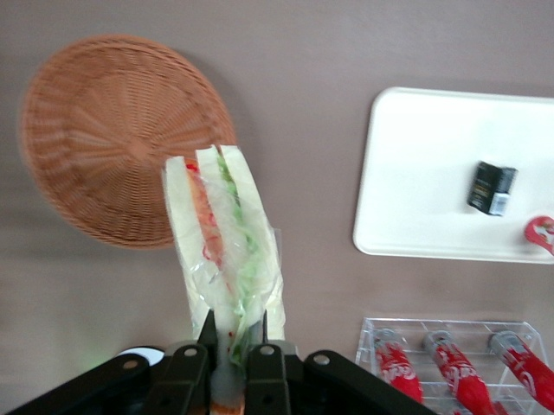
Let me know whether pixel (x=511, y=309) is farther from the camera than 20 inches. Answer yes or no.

yes

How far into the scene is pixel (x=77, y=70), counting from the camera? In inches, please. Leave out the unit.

17.4

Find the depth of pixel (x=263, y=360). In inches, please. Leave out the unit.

4.3

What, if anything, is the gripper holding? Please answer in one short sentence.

The gripper is holding a wrapped sandwich.

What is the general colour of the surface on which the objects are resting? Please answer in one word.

Grey

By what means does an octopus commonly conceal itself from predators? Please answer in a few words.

By changing its skin colour

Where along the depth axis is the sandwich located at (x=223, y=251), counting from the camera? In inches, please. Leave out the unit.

5.9

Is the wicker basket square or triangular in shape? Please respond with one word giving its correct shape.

Round

